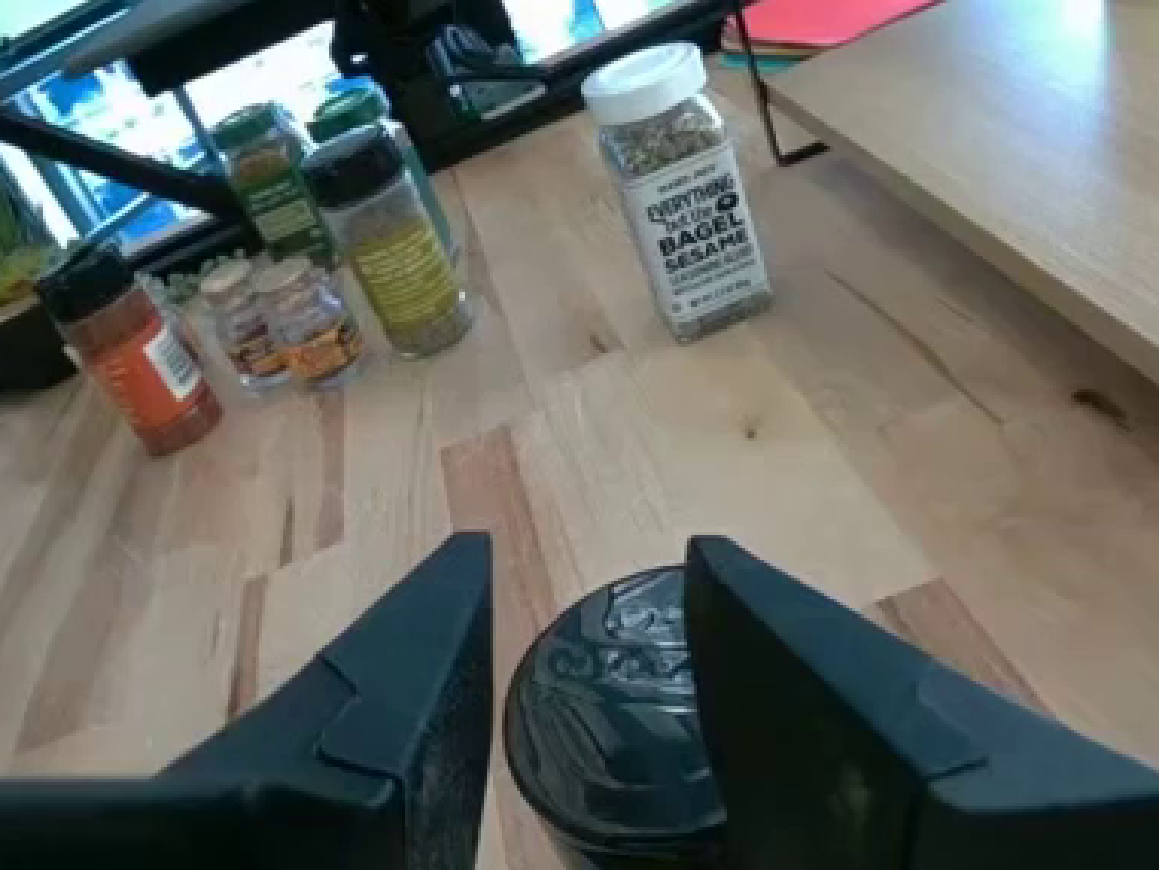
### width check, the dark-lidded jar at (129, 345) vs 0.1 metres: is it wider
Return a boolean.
false

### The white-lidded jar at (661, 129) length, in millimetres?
111 millimetres

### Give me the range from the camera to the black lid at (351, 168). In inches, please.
17.0 inches

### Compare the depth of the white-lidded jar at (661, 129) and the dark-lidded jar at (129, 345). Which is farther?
the dark-lidded jar

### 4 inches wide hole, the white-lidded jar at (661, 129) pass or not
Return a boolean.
true

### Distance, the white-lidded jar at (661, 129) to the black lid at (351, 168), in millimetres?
147 millimetres

